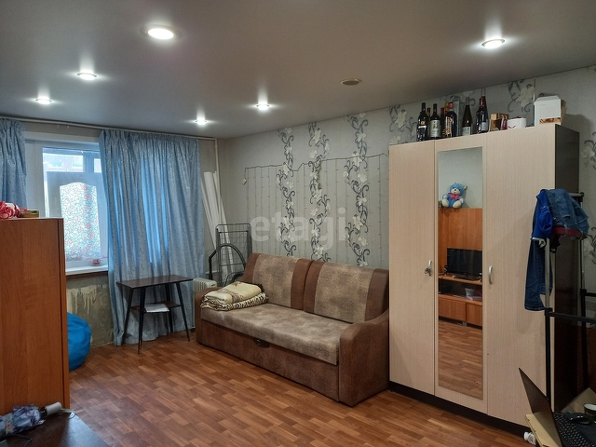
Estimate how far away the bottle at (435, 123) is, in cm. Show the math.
Endpoints: (434, 103), (434, 139)
True span ≈ 27.3 cm
Span in pixels = 139 - 103 = 36 px
Focal length ≈ 430 px
Depth = focal length * true span / span in pixels = 430 * 27.3 / 36 = 326.1 cm
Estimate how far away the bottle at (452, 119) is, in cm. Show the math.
Endpoints: (451, 101), (451, 137)
True span ≈ 26.2 cm
Span in pixels = 137 - 101 = 36 px
Depth = focal length * true span / span in pixels = 430 * 26.2 / 36 = 312.9 cm
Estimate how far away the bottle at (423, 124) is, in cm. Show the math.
Endpoints: (424, 102), (421, 141)
True span ≈ 30.1 cm
Span in pixels = sqrt((424 - 421)^2 + (141 - 102)^2) = 39 px
Depth = focal length * true span / span in pixels = 430 * 30.1 / 39 = 331.9 cm
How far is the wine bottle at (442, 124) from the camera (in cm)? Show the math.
Endpoints: (442, 107), (442, 138)
True span ≈ 24.2 cm
Span in pixels = 138 - 107 = 31 px
Depth = focal length * true span / span in pixels = 430 * 24.2 / 31 = 335.7 cm
